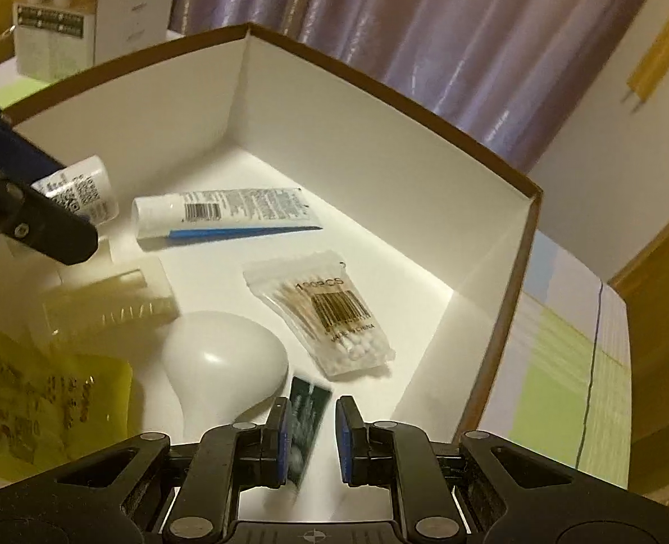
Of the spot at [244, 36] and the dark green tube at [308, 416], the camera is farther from the spot at [244, 36].
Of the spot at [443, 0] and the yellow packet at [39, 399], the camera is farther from the spot at [443, 0].
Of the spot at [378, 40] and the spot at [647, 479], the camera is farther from the spot at [378, 40].
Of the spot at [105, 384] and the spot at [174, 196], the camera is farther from the spot at [174, 196].
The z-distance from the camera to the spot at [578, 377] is 32 centimeters.
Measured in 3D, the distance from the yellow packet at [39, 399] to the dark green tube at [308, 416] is 15 centimeters.
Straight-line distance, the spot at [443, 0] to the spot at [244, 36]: 104 centimeters.
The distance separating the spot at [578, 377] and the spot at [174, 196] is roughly 35 centimeters.
